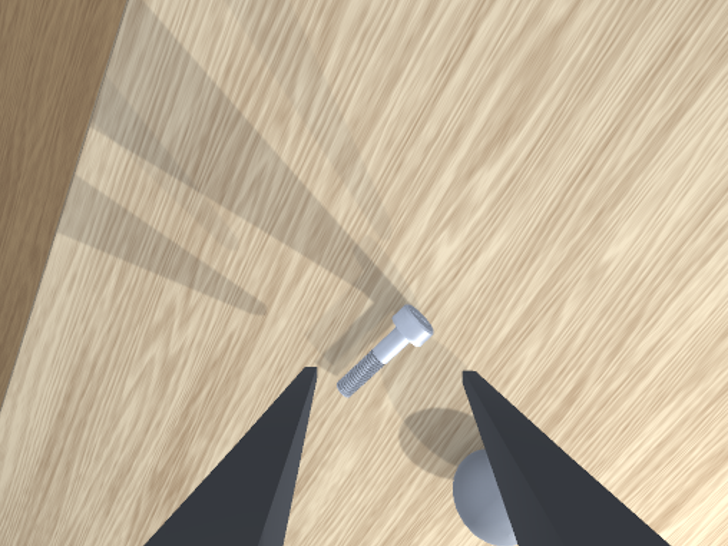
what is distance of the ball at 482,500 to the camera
18.9 cm.

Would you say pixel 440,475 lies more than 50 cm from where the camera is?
No.

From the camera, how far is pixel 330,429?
21.6 cm.

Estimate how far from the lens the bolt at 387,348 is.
18.4 cm.

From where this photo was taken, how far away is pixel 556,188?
17.5 cm.

